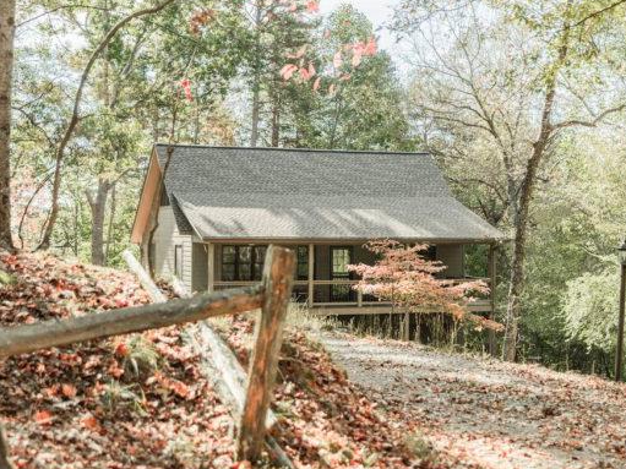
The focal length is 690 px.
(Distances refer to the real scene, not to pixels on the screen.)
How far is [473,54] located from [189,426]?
18.1 meters

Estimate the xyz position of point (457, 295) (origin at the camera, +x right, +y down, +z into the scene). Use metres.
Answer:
(3.92, 1.66, 18.63)

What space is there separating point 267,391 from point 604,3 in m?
9.84

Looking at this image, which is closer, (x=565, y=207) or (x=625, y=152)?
(x=625, y=152)

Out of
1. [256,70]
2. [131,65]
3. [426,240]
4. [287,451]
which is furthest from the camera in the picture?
[256,70]

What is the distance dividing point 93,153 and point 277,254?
18557 millimetres

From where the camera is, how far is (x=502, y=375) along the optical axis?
11340 mm

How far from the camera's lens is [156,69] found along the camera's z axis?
29841mm

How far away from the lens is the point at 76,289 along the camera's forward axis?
730cm

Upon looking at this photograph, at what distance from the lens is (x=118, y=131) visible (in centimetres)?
1746

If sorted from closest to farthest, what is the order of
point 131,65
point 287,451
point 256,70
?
1. point 287,451
2. point 131,65
3. point 256,70

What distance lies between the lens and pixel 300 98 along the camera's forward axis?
1561 inches

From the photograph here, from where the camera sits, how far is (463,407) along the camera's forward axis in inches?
337

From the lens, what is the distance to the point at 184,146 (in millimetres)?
25079

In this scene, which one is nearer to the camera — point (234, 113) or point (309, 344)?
point (309, 344)

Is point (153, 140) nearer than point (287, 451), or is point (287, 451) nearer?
point (287, 451)

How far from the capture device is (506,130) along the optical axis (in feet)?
70.1

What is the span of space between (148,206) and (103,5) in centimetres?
776

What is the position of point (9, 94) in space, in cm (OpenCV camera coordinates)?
(-422, -194, 967)

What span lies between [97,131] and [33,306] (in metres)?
13.3

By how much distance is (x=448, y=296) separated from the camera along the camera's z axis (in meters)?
18.9

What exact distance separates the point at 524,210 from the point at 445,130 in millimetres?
17774

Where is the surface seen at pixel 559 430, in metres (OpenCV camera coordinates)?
(2.81, 2.24, 7.81)
